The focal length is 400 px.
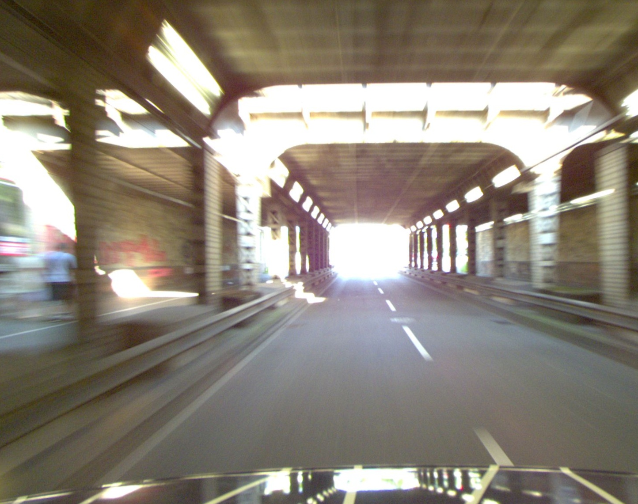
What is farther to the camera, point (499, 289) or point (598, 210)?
point (598, 210)

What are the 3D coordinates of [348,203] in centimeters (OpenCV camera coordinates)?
(178, -264, 2208)

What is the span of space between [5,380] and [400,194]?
59.0 ft

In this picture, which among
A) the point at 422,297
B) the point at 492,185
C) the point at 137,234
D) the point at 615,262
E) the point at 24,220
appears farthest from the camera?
the point at 137,234

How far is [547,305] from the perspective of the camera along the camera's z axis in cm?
864

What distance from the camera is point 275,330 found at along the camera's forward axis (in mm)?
9259

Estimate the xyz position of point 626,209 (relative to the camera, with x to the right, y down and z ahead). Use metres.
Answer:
(5.66, -0.78, 6.85)

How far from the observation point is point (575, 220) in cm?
1918

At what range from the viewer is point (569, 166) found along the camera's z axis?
1332cm

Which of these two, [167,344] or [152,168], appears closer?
[167,344]

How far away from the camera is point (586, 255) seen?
719 inches

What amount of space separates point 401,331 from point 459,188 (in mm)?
10397

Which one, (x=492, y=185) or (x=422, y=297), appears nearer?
(x=492, y=185)

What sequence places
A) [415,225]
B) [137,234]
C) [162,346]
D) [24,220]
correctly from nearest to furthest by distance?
[162,346] → [24,220] → [137,234] → [415,225]

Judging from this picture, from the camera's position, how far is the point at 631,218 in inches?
266

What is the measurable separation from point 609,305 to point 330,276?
82.7ft

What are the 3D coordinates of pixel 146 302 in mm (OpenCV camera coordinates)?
(-5838, 1779, 14556)

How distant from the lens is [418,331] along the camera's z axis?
8520 millimetres

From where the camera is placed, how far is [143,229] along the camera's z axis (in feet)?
58.0

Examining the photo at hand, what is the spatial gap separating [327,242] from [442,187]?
1760 centimetres

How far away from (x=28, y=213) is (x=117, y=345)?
8599 mm

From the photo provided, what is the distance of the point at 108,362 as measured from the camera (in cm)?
470

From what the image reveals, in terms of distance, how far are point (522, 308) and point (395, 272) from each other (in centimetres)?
2610
